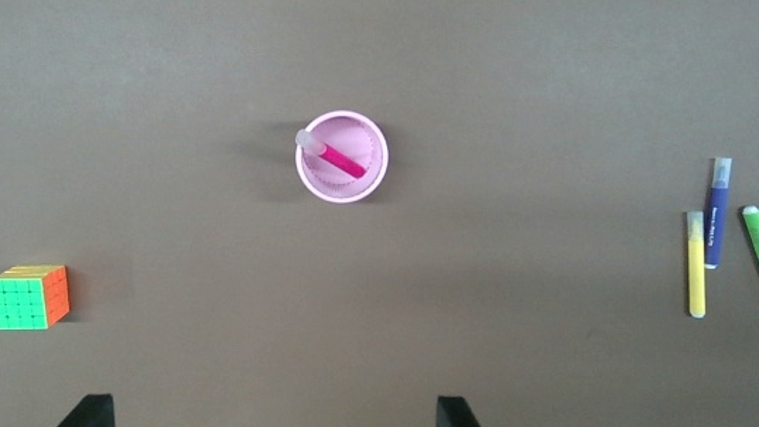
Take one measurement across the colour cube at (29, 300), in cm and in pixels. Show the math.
True span ~ 7.3 cm
Edge pixels: (27, 267), (31, 330)
Apparent span = sqrt((31 - 27)**2 + (330 - 267)**2) = 63 px
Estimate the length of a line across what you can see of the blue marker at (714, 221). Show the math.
True span ~ 13.1 cm
Edge pixels: (709, 268), (722, 157)
Apparent span = sqrt((722 - 709)**2 + (268 - 157)**2) = 112 px
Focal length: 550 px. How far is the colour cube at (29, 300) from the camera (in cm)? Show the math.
Depth = focal length * true span / apparent span = 550 * 7.3 / 63 = 63.7 cm
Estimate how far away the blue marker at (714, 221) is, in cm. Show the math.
Depth = focal length * true span / apparent span = 550 * 13.1 / 112 = 64.3 cm
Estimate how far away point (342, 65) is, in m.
0.615
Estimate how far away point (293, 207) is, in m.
0.645
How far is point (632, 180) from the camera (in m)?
0.636
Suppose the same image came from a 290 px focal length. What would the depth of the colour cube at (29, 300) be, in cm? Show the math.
Depth = focal length * true span / apparent span = 290 * 7.3 / 63 = 33.6 cm
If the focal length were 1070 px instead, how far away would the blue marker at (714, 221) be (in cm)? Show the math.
Depth = focal length * true span / apparent span = 1070 * 13.1 / 112 = 125.2 cm
